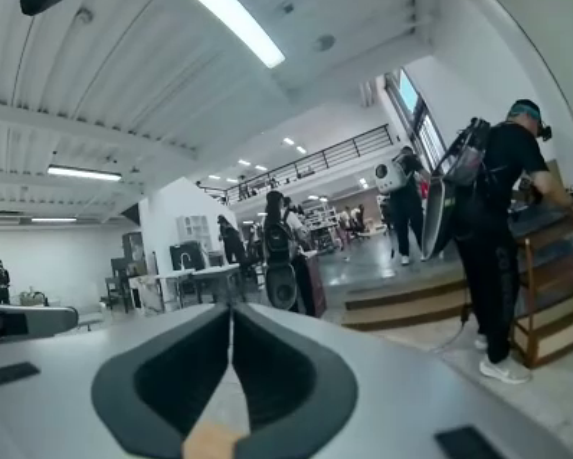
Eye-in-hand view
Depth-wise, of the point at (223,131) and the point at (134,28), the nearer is the point at (134,28).
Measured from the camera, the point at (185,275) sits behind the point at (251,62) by 170 centimetres.
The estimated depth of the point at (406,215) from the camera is 267 centimetres.
